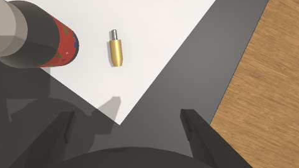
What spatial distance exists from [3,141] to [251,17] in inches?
12.05

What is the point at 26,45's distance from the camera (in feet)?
0.375

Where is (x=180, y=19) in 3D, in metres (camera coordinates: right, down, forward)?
(0.034, -0.071, 0.232)

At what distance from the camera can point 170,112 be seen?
0.242 meters

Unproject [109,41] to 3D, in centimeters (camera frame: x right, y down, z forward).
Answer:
(-4.4, -4.6, 22.3)

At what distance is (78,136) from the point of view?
0.229 m

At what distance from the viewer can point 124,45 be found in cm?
22.6

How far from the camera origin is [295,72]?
4.232 feet

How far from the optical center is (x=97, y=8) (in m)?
0.218

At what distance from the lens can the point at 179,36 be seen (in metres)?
0.234

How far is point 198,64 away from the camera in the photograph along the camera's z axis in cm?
24.1

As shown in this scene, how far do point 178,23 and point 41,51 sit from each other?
0.152m

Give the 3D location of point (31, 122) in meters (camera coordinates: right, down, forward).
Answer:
(-0.129, 0.042, 0.220)

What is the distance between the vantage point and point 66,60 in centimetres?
19.1
